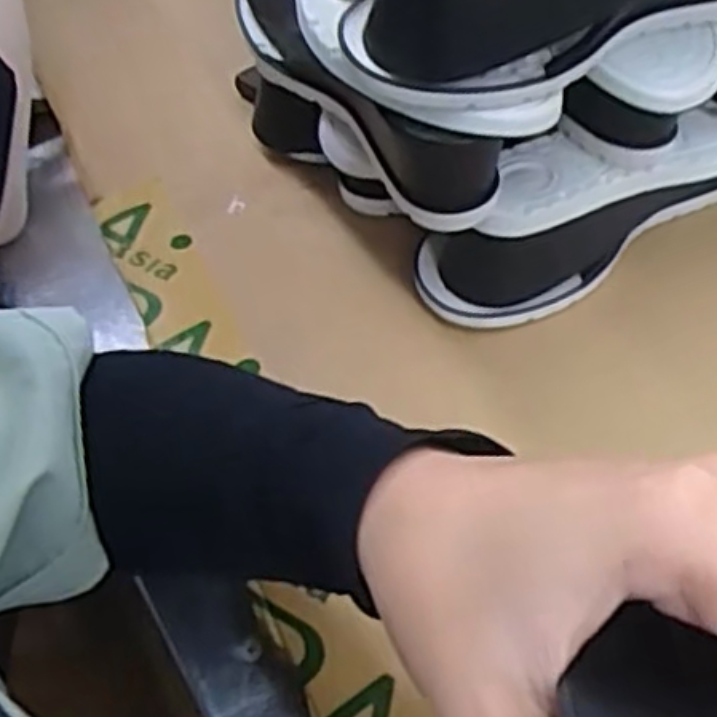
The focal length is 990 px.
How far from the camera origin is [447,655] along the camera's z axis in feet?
0.651

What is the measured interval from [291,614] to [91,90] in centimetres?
40.3

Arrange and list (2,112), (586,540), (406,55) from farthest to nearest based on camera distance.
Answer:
(2,112) → (406,55) → (586,540)

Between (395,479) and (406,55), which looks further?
(406,55)

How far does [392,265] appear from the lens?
21.40 inches

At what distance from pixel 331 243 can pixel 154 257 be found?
0.099 meters

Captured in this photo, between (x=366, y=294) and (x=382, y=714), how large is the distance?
224 mm

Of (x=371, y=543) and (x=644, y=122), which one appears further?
(x=644, y=122)

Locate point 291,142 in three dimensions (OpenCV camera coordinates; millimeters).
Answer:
(-41, -133, 607)

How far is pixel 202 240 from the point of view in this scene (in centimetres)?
56.9

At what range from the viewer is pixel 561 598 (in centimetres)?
18.9

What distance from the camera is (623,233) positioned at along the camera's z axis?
52.4 centimetres

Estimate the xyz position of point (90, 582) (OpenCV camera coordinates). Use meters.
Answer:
(-0.093, 0.078, 0.362)

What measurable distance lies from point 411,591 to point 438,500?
2.1 cm

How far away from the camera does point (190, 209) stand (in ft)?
1.911

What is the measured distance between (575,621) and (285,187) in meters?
0.450

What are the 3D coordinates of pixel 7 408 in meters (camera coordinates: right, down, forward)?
(-0.112, 0.015, 0.328)

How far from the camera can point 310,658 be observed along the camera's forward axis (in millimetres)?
406

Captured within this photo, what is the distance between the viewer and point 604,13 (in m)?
0.404

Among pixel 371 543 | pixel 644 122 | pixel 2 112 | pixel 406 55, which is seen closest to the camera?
pixel 371 543

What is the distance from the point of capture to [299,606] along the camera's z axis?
0.421 m

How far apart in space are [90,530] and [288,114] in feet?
1.085

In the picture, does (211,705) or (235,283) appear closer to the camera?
(211,705)
